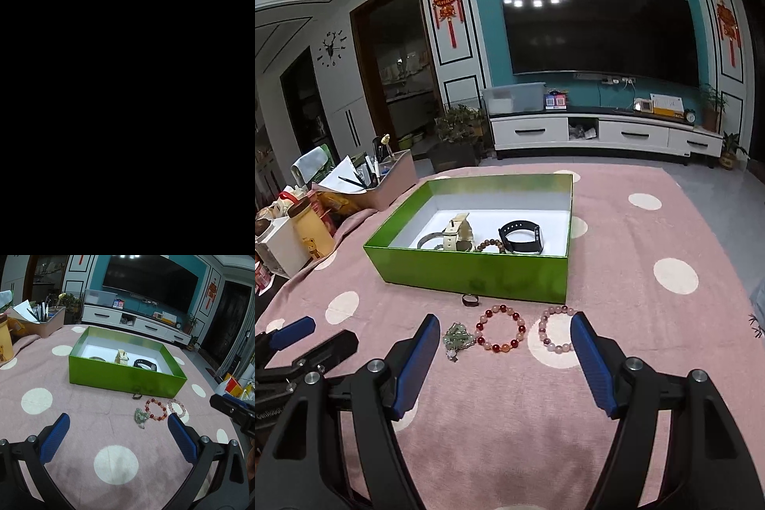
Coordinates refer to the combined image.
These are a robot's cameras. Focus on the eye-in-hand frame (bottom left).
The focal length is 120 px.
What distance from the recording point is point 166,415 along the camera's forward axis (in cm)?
26.1

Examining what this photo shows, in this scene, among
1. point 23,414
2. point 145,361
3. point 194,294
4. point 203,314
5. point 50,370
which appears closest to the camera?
point 23,414

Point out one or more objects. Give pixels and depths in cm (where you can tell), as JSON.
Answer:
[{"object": "pen tray", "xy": [46, 321], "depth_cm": 34.8}, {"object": "yellow bear bottle", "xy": [1, 341]}]

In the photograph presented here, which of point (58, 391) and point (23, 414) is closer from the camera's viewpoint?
point (23, 414)

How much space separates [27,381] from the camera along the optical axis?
8.26 inches

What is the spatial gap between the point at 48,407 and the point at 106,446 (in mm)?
128

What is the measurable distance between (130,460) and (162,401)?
175 mm

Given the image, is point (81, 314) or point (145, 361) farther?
point (81, 314)

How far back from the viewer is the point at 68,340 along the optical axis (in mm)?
391

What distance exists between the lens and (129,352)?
434mm

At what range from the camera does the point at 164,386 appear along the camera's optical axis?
283 mm

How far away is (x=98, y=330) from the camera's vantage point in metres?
0.366

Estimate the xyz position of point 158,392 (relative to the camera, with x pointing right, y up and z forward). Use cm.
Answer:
(7.6, -2.4, 29.3)

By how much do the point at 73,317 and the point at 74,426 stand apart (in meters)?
1.802

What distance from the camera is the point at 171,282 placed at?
1484 millimetres

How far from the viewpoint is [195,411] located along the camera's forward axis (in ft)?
1.007

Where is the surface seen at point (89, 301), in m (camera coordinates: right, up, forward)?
(-0.539, 1.205, 1.441)

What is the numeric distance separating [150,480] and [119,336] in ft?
1.331
